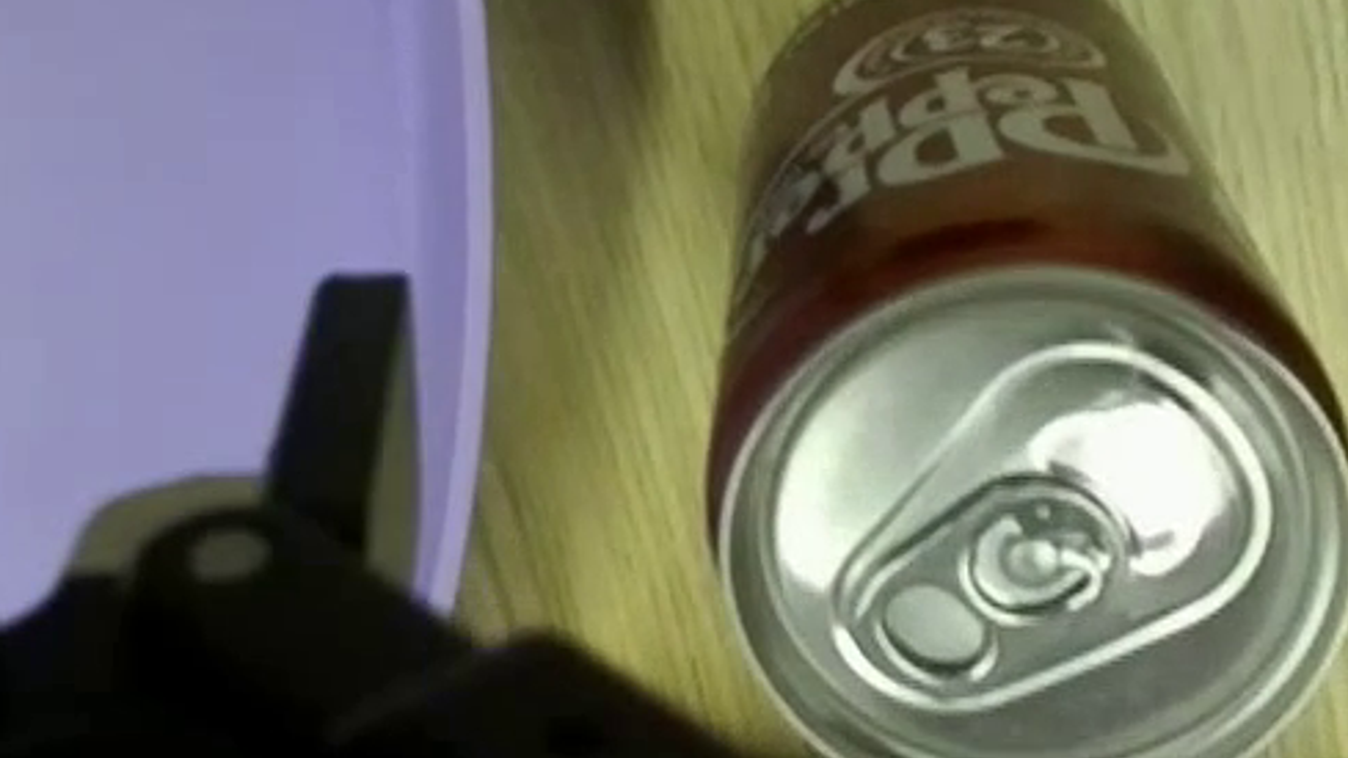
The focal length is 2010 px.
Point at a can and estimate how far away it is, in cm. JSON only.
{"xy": [1032, 475], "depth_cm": 17.1}
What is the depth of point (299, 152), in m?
0.278
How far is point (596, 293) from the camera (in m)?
0.283
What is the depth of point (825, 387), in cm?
17.1
